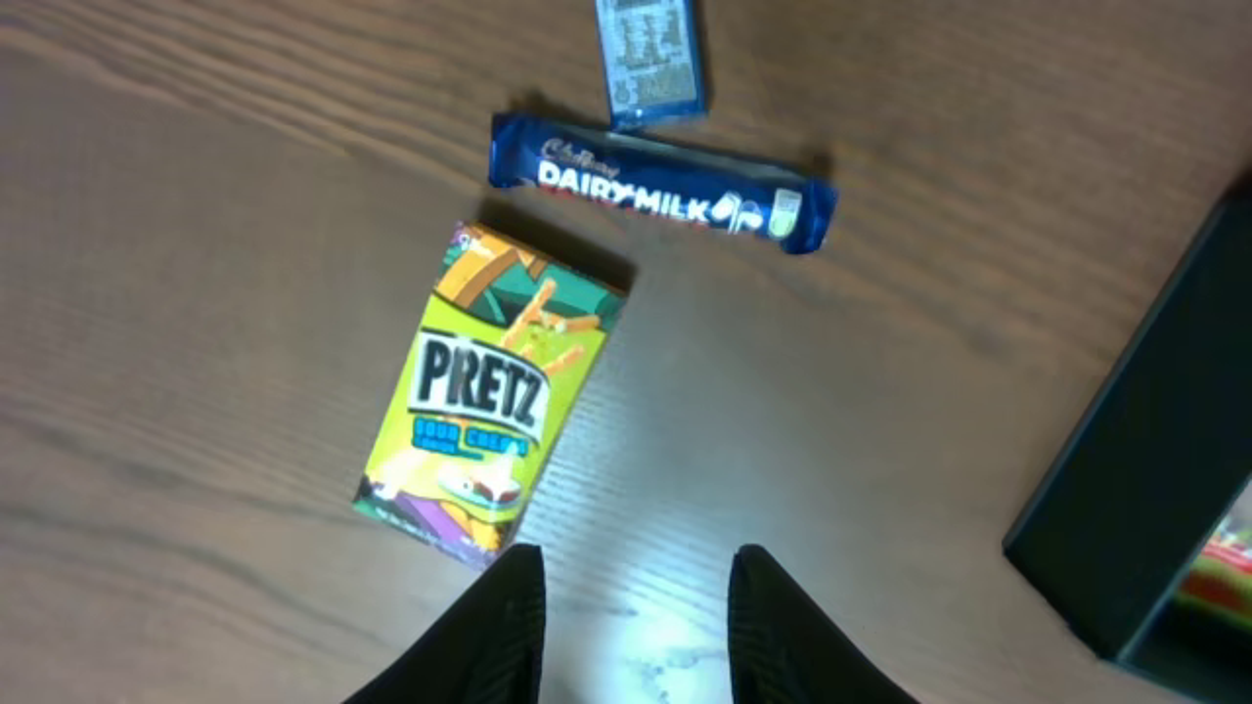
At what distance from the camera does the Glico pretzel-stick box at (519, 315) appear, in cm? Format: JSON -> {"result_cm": 27.6}
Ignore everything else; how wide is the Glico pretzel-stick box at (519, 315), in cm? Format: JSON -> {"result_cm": 7.5}
